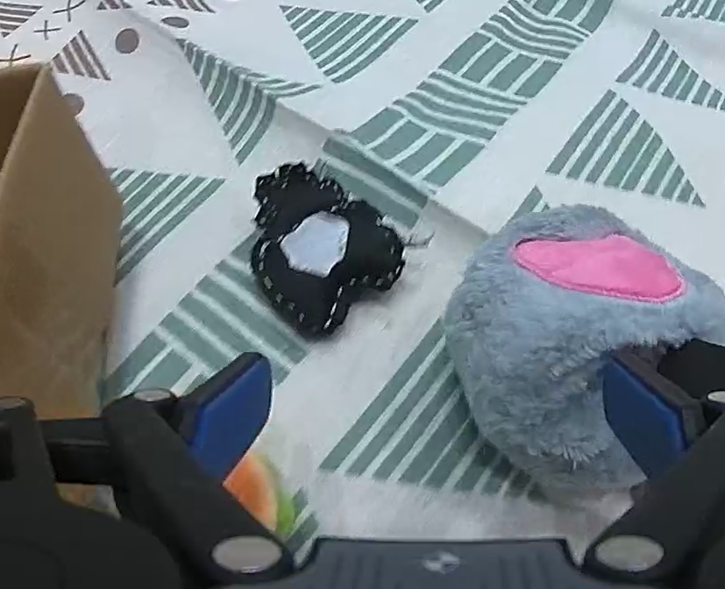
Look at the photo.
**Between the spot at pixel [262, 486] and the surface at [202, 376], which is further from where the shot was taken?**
surface at [202, 376]

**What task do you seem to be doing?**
Picking up soft toys, perhaps to put in the box

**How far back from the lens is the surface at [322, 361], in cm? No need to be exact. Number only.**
24

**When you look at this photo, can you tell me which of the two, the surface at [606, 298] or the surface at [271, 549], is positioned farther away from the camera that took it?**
surface at [606, 298]

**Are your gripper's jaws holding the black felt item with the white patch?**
No

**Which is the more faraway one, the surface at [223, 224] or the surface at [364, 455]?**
surface at [223, 224]

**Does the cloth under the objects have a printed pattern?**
Yes

